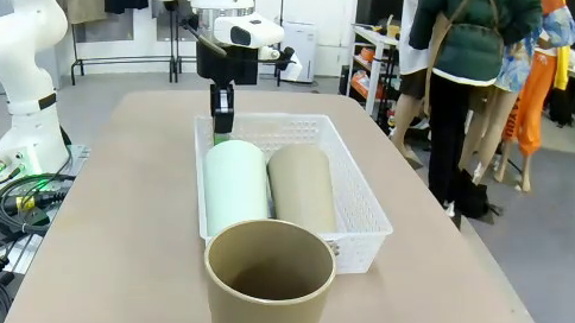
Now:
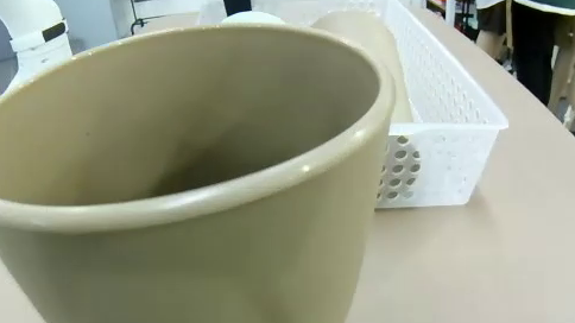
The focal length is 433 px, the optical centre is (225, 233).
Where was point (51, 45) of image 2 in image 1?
[44, 112]
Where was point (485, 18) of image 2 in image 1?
[406, 83]
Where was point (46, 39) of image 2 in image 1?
[41, 107]
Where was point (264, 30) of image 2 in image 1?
[290, 229]
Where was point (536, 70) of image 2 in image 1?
[448, 133]
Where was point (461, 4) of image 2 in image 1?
[386, 65]
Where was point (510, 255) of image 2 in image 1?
[391, 303]
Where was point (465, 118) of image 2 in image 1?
[368, 221]
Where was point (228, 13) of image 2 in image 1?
[216, 131]
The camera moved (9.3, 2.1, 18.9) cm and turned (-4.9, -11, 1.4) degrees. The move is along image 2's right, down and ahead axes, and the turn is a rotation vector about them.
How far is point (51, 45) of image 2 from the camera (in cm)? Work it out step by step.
In image 1: (44, 112)
Lens distortion: too large to triangulate
Estimated depth ≈ 71.8 cm
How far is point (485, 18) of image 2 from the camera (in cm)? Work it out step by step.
In image 1: (406, 83)
Lens distortion: too large to triangulate
Estimated depth ≈ 169.1 cm
